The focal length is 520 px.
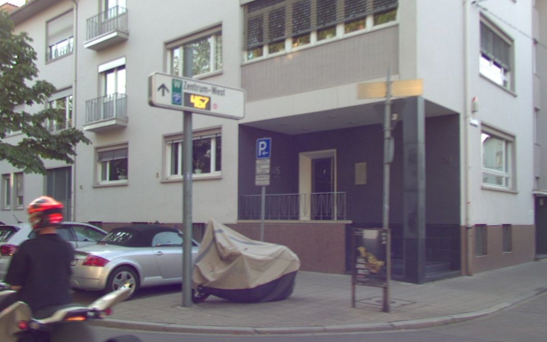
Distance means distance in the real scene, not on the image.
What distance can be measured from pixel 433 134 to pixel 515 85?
17.8 feet

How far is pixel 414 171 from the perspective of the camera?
14135mm

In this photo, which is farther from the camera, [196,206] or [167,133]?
[167,133]

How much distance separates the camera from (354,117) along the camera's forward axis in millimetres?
14045

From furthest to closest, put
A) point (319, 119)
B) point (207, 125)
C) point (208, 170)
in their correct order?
1. point (208, 170)
2. point (207, 125)
3. point (319, 119)

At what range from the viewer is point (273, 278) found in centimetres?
863

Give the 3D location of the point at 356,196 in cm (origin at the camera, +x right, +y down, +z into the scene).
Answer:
(239, 74, 1510)

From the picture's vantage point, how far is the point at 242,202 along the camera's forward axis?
14.8 m

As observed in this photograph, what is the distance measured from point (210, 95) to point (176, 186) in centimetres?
828

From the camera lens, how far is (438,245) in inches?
531

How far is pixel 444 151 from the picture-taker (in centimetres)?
1361

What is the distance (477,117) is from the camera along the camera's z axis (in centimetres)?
1443

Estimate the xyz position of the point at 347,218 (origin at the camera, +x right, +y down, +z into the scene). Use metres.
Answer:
(2.16, 1.36, 15.30)

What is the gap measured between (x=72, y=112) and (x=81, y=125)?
18.5ft

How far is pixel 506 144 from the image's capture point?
678 inches

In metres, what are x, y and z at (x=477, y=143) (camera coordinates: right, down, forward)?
(5.51, -0.71, 14.35)

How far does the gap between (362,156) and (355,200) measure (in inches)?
48.9

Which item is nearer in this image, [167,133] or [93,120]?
[167,133]

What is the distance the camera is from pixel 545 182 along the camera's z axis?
67.5 ft

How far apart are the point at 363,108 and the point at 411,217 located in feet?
10.9

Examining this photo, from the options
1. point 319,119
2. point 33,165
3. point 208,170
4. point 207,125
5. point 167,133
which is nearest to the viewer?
point 33,165

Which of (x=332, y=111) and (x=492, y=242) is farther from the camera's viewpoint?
(x=492, y=242)

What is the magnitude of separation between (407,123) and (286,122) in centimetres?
326
